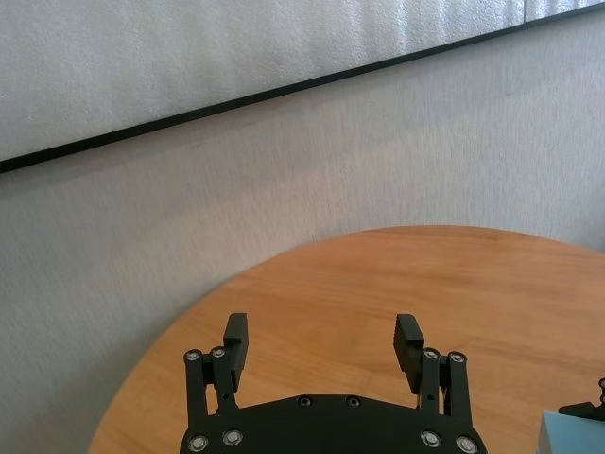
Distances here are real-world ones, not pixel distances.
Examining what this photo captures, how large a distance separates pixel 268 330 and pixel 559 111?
2.959ft

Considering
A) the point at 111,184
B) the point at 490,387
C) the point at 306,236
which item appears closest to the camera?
the point at 490,387

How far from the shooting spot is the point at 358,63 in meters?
0.56

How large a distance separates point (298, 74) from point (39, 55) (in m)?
0.30

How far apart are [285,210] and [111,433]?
14.42 inches

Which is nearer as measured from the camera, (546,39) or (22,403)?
(22,403)

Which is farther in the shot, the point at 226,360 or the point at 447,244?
the point at 447,244

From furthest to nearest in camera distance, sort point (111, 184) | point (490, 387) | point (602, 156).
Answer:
point (602, 156) → point (111, 184) → point (490, 387)

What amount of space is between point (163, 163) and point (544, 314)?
471 mm

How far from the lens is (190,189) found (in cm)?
50.8

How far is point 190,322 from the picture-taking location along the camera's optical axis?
49.1 centimetres

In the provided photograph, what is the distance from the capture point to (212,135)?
0.50m

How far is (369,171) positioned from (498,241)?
24.3 centimetres

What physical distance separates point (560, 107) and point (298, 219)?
2.449ft

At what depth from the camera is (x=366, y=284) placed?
1.583 feet

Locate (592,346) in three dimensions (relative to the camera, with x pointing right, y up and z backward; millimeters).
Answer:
(261, -103, -326)

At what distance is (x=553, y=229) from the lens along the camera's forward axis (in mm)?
1039

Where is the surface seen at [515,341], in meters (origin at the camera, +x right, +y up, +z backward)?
(0.206, -0.105, -0.348)

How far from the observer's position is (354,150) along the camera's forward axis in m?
0.62

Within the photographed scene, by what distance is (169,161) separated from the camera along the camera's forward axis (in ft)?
1.59

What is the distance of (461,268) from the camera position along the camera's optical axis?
47.0 cm

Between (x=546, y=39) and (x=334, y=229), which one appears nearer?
(x=334, y=229)

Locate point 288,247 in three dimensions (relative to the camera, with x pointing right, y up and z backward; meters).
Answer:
(-0.015, -0.027, -0.615)
